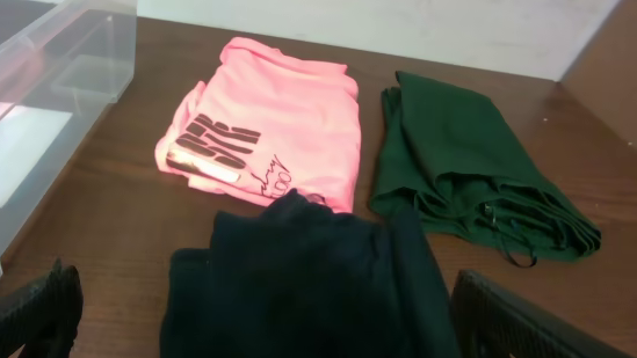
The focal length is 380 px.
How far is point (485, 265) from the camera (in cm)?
30.9
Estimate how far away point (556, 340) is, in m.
0.06
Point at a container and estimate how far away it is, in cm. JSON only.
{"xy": [24, 46], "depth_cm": 20.4}
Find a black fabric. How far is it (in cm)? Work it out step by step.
Position in the image: (310, 293)
Opposite edges: (171, 280), (441, 280)
Size in pixels = 441 − 171 = 270 px
Real size ≈ 17.6 cm
Distance from the camera = focal length × real size / size in pixels = 380 × 17.6 / 270 = 24.8 cm
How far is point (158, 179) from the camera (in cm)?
32.5
